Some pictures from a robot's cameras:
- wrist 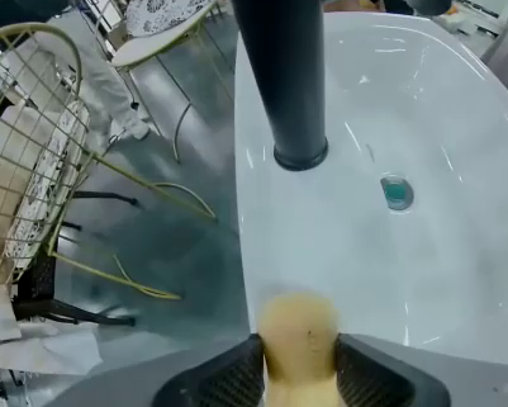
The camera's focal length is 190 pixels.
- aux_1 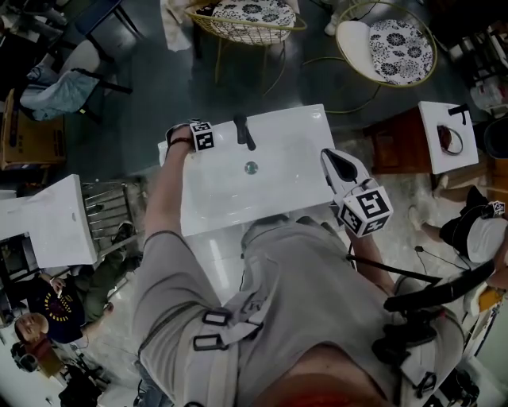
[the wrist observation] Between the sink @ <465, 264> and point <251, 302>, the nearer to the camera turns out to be point <251, 302>.
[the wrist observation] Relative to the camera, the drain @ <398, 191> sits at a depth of 24.0 cm.
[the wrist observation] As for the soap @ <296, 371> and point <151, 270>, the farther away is point <151, 270>.
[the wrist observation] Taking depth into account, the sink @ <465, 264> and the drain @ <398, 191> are 15.2 cm apart.
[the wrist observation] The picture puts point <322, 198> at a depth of 14.3 cm.
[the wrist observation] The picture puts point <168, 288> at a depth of 68.3 cm.
